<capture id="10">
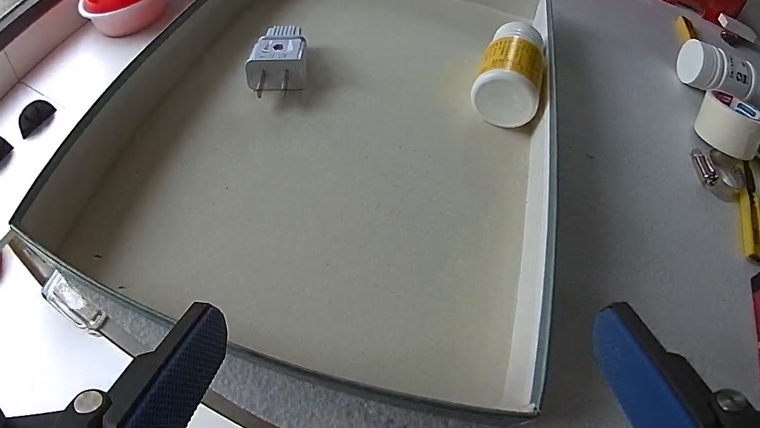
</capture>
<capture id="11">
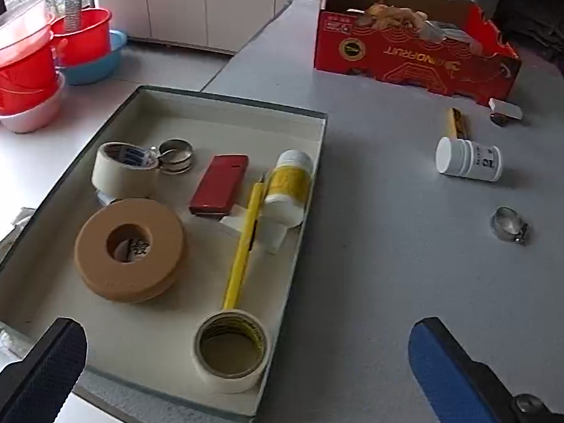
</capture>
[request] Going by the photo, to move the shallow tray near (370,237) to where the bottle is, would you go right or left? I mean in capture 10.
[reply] Right
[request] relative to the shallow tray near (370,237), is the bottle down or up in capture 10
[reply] Up
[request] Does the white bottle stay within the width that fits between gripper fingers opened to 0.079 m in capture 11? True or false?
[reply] True
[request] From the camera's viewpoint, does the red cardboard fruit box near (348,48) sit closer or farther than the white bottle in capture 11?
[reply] Farther
